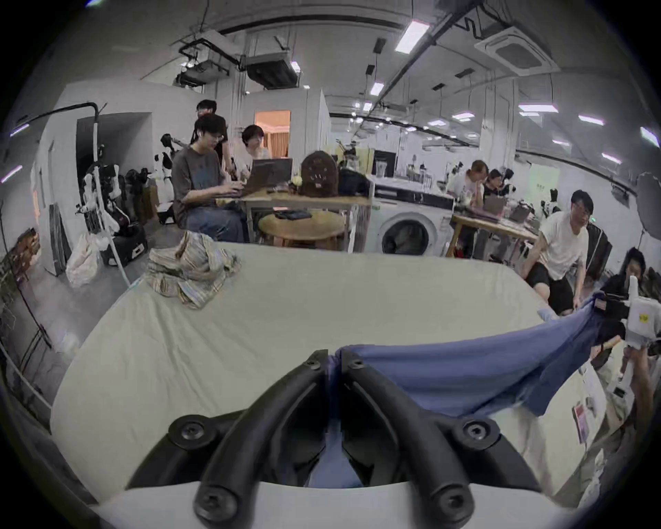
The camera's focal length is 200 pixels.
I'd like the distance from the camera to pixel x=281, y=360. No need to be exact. ~16 inches
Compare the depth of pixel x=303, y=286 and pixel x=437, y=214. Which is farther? pixel x=437, y=214
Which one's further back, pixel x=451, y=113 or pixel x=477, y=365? pixel x=451, y=113
